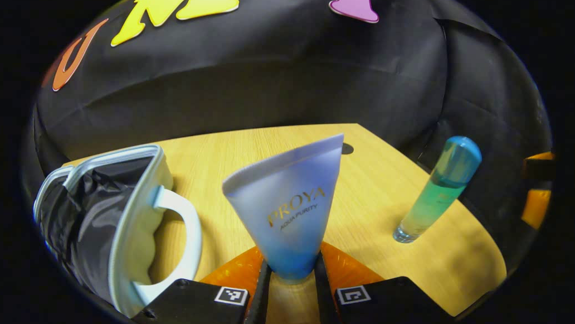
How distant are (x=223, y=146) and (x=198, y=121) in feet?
0.361

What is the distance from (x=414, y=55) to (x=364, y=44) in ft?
0.637

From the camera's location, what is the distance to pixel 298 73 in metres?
0.354

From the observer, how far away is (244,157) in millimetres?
312

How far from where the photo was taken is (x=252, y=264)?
0.098m

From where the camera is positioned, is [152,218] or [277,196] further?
[152,218]

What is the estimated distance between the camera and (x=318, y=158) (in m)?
0.075

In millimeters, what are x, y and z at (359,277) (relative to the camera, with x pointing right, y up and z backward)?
(40, -75, -74)

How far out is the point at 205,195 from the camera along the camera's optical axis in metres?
0.226

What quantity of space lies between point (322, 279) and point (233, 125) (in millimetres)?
394

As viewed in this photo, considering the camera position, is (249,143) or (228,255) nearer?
(228,255)

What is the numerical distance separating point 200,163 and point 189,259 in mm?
225

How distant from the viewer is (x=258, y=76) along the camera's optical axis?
34.0 centimetres

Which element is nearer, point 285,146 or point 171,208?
point 171,208

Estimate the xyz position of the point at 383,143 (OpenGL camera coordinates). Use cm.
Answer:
(22.3, 5.1, -37.0)

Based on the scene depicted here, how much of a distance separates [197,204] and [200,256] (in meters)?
0.115

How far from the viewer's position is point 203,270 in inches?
5.10

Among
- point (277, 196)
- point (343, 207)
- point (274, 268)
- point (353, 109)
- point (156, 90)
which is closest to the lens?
point (277, 196)

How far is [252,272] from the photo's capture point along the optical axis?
0.087 m

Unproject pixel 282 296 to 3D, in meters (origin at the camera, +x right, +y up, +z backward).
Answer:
(-0.006, -0.132, -0.110)

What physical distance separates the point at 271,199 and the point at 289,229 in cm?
2.4

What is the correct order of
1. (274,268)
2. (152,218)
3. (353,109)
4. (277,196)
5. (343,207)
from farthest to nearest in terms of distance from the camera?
(353,109) > (343,207) > (152,218) > (274,268) > (277,196)

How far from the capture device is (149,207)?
0.455 ft
